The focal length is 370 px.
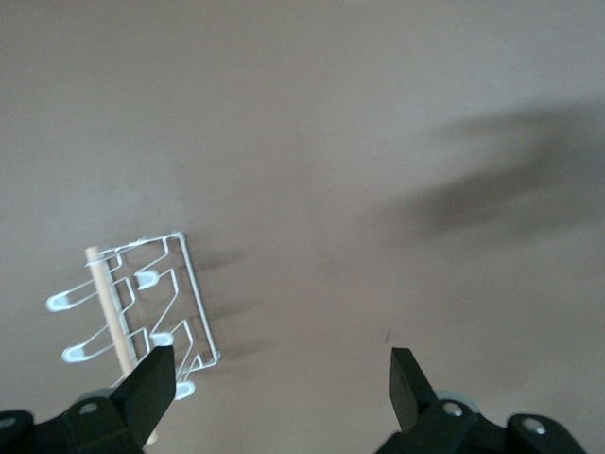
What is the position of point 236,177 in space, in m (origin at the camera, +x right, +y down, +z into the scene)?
(-0.113, -0.088, 0.602)

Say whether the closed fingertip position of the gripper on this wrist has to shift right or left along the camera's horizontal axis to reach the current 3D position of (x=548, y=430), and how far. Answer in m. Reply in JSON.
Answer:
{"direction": "right", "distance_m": 0.073}

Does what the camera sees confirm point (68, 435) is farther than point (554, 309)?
No

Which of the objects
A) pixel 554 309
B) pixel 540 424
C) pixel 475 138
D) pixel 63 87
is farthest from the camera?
pixel 554 309

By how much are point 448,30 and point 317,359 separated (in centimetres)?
61.1

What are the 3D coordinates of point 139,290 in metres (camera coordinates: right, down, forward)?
(-0.272, 0.098, 0.599)

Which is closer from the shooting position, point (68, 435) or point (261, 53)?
point (68, 435)

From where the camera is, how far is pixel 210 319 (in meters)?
0.616

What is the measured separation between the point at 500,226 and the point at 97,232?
692 mm

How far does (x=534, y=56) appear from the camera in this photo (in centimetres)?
64.1

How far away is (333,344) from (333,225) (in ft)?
0.688

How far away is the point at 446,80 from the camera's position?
627 millimetres

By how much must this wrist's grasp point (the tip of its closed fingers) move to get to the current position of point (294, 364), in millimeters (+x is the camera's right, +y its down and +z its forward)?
(-9, 171, 475)

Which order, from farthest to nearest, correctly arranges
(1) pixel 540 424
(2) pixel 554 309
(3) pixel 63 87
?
(2) pixel 554 309 > (3) pixel 63 87 > (1) pixel 540 424

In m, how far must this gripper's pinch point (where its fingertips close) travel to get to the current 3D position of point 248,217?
0.461

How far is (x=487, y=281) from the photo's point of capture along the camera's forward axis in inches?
26.24

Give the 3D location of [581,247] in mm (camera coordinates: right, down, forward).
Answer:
(519, 31, 682)

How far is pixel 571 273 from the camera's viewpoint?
26.94 inches

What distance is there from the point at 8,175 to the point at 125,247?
207 mm

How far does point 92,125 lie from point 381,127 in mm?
467

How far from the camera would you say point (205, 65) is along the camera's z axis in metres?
0.582

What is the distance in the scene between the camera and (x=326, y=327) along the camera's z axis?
25.18 inches

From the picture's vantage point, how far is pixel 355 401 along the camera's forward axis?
0.657m

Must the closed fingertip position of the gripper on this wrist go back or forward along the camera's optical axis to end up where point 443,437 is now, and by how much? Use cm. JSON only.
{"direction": "back", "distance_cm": 7.0}

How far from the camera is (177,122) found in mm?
584

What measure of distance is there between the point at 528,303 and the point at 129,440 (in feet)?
2.480

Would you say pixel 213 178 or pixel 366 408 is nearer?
pixel 213 178
